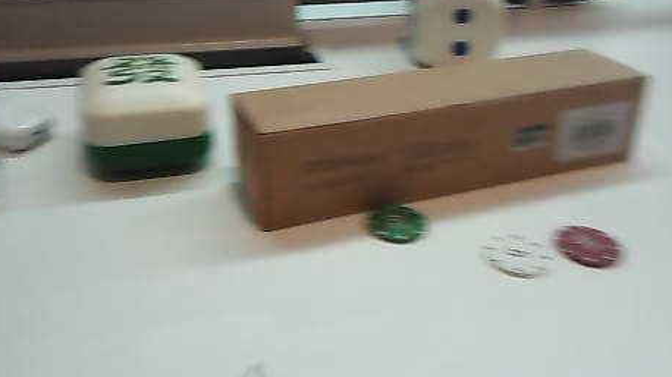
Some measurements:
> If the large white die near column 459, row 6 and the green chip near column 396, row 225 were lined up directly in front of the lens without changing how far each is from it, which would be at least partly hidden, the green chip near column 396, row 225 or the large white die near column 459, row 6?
the large white die
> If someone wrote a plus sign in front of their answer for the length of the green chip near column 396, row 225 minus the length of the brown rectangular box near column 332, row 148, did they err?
yes
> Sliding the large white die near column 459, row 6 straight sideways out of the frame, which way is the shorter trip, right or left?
right
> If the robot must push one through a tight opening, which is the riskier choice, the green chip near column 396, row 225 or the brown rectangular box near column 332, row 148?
the brown rectangular box
